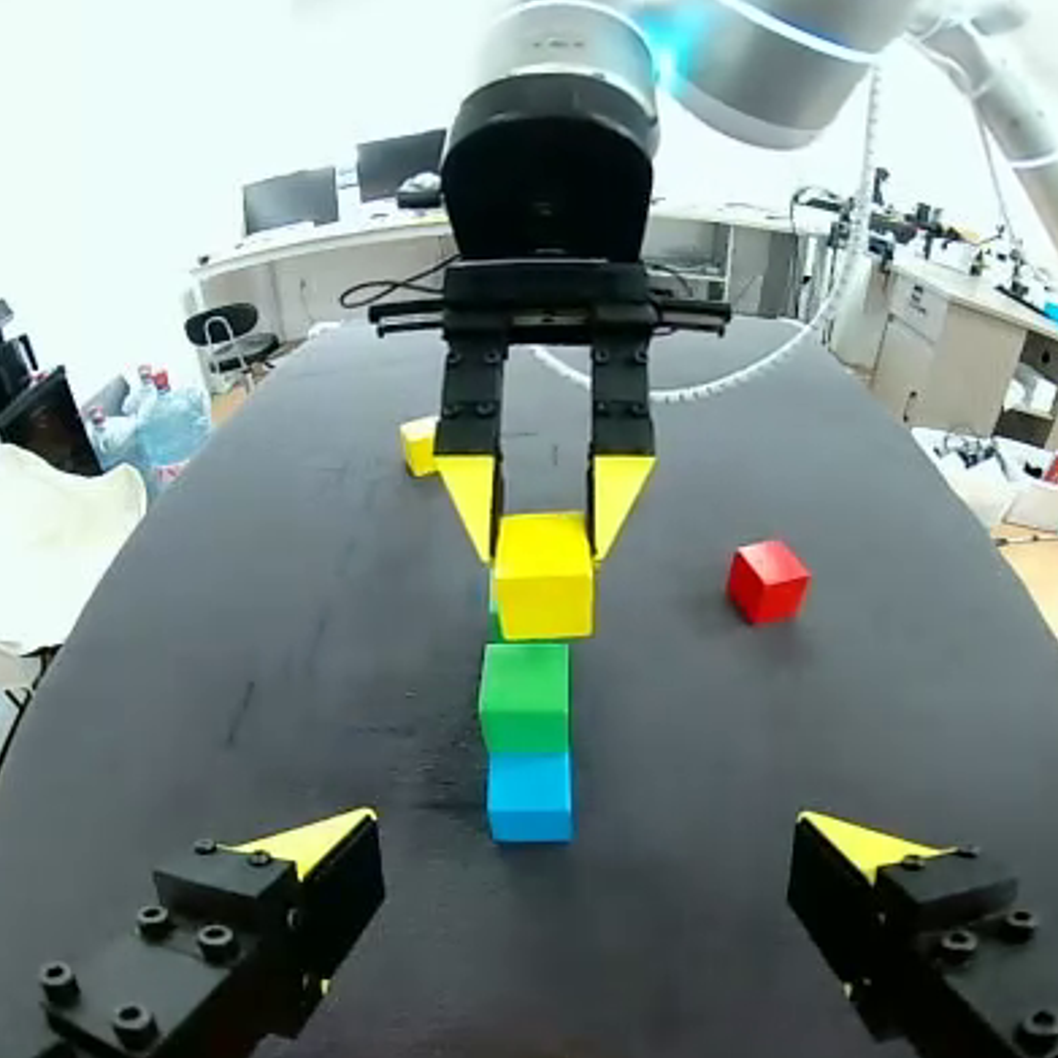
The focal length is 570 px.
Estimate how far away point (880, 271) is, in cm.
171.5
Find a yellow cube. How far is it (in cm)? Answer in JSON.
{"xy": [542, 572], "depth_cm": 17.8}
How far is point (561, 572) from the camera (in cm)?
17.9
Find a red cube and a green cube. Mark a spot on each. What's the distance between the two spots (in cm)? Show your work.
Red cube: at (764, 585), depth ≈ 28.0 cm
Green cube: at (523, 680), depth ≈ 19.9 cm
Gap in the image plane ≈ 11.9 cm
Depth gap = 28.0 - 19.9 = 8.1 cm
Straight-line distance = sqrt(gap in the image plane^2 + depth gap^2) = sqrt(11.9^2 + 8.1^2) = 14.4 cm
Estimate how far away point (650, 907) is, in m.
0.196
